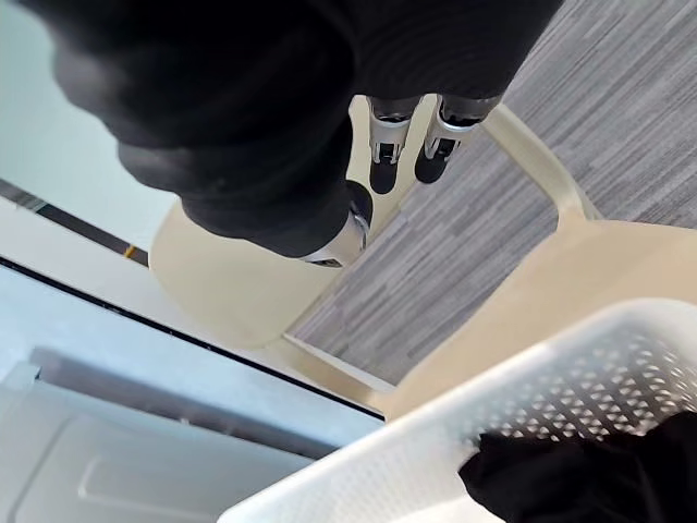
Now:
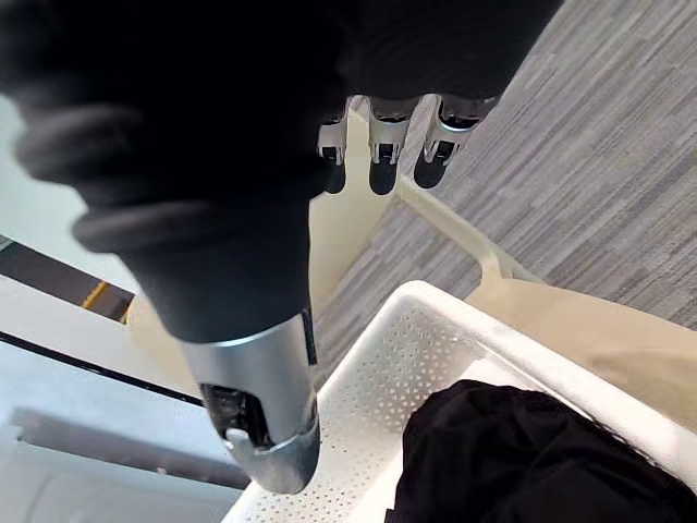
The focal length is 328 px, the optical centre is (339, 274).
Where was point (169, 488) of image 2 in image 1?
[192, 439]
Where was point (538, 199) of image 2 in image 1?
[598, 159]
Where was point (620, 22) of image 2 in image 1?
out of view
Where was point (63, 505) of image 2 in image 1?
[81, 448]
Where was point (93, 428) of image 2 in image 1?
[114, 373]
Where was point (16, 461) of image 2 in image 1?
[32, 400]
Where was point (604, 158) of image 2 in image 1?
[680, 112]
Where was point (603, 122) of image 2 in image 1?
[679, 72]
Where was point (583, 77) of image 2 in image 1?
[654, 24]
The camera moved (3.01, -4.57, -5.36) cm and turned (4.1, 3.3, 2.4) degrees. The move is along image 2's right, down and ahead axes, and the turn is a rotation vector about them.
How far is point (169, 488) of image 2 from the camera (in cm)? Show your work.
Same point in image 1: (192, 439)
Lens distortion: small
Corrected for the turn = (192, 439) rotated by (-4.1, -3.3, -2.4) degrees = (170, 482)
Parallax in y = 482 - 488 = -6 px, too small to triangulate
Depth ≈ 52.2 cm
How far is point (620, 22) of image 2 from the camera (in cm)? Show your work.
Same point in image 1: out of view, so can't triangulate
Depth ≈ 102.5 cm
